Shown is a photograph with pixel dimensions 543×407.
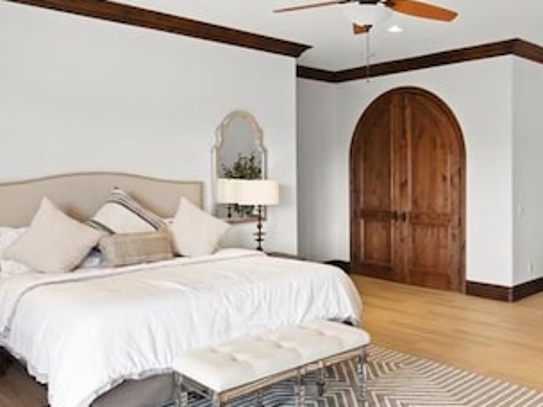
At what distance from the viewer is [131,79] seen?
512 cm

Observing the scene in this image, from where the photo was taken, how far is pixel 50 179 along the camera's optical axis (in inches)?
186

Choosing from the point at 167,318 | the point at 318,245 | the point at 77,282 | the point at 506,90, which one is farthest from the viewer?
the point at 318,245

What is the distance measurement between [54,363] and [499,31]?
4.69 metres

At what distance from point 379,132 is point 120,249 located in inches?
157

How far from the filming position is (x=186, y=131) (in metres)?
5.48

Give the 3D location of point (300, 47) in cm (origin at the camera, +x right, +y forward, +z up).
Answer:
(34, 612, 169)

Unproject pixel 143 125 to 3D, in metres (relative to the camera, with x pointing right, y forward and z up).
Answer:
(-1.10, 5.21, 0.69)

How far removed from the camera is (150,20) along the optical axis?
5114mm

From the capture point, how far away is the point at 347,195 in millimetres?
7766

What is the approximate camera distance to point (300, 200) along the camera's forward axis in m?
7.92

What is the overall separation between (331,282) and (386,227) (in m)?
3.44

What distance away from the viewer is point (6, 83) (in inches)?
179

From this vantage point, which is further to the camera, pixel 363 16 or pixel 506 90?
pixel 506 90

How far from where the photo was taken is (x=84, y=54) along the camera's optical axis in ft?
16.0

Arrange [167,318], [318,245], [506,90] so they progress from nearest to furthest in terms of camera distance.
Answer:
[167,318] → [506,90] → [318,245]

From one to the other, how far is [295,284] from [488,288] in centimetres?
318

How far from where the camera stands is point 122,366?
3.07 m

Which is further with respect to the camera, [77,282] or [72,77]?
[72,77]

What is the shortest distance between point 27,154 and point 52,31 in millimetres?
989

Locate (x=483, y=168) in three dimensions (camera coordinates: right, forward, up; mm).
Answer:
(2370, 6070, 390)

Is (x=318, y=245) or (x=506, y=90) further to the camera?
(x=318, y=245)

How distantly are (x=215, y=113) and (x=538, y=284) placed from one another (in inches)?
162
